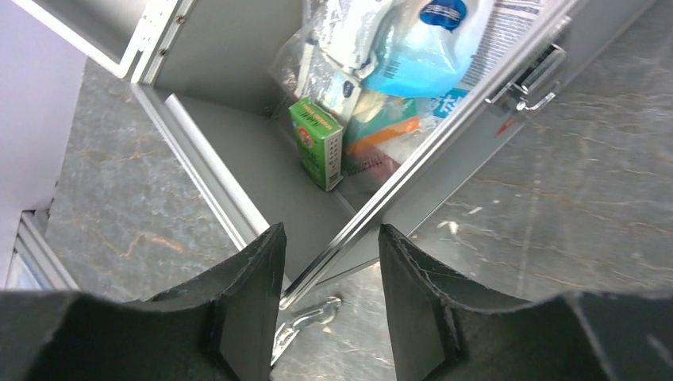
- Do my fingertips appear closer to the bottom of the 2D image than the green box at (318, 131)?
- Yes.
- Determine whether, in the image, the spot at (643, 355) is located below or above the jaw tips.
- Below.
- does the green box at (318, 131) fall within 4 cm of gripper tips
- No.
